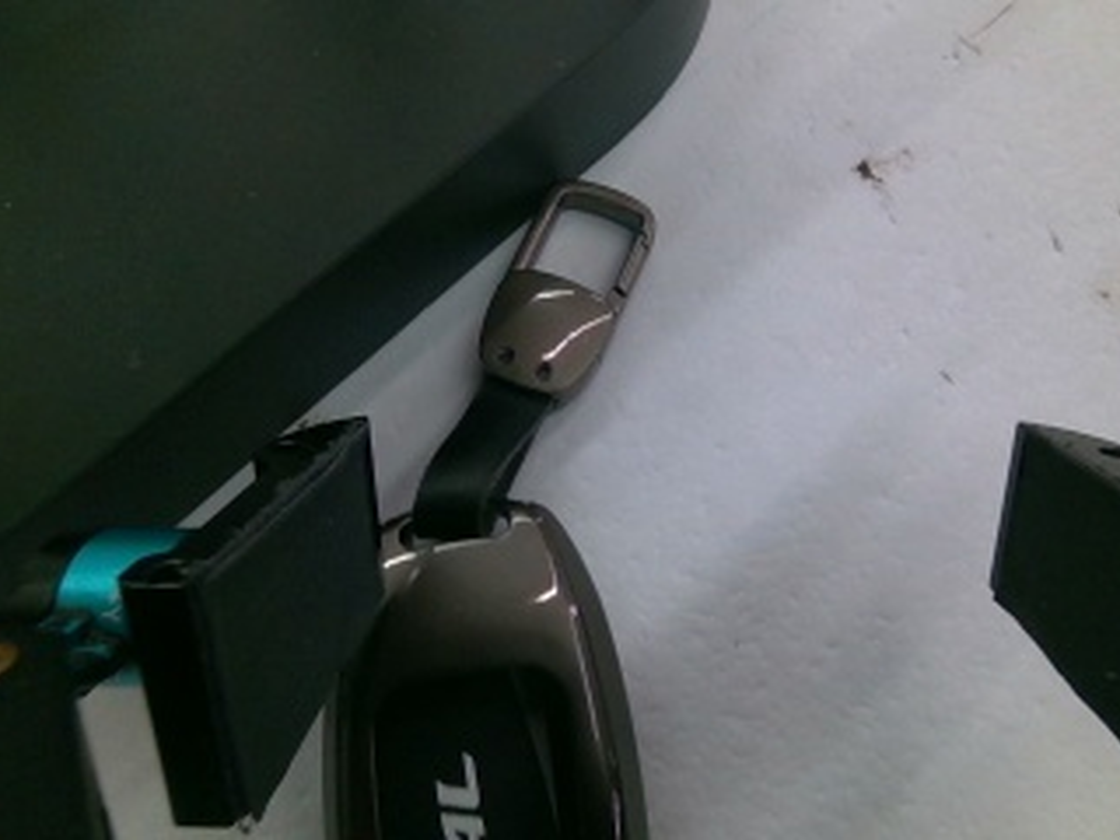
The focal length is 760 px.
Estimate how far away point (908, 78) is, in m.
0.157
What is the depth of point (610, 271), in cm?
13.8
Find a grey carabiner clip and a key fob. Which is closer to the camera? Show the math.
Grey carabiner clip: at (547, 323), depth ~ 12.7 cm
Key fob: at (481, 722), depth ~ 10.5 cm
Compare the depths: 10.5 < 12.7
Closer to the camera: key fob
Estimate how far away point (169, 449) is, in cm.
10.6
